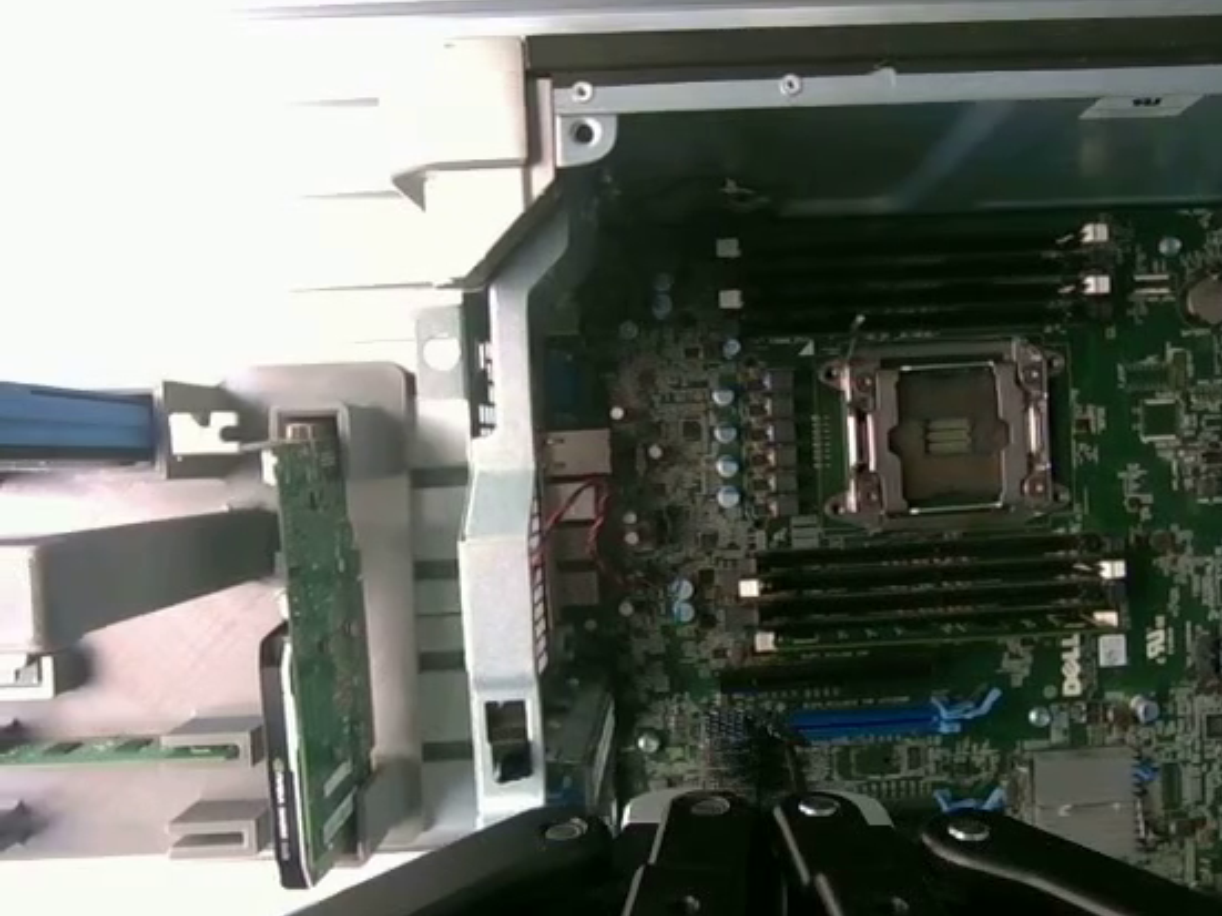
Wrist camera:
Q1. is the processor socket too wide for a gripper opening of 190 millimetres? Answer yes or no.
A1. No

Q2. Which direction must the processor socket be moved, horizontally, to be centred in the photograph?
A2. Left

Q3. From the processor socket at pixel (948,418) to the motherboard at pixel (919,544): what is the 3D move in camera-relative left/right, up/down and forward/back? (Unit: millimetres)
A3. Left: 12 millimetres, down: 52 millimetres and forward: 0 millimetres

